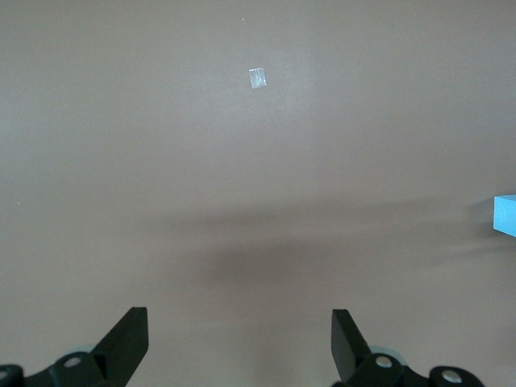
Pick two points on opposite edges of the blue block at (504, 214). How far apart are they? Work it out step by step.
True size: about 6.3 cm
Edge pixels: (504, 196), (504, 232)
Apparent size = 232 - 196 = 36 px
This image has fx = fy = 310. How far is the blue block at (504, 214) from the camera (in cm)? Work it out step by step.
Depth = focal length * true size / apparent size = 310 * 6.3 / 36 = 54.2 cm
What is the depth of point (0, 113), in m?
0.514
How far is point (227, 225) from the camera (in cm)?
54.9
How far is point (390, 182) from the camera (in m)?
0.537
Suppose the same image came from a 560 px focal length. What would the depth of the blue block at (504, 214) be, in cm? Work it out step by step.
Depth = focal length * true size / apparent size = 560 * 6.3 / 36 = 98.0 cm
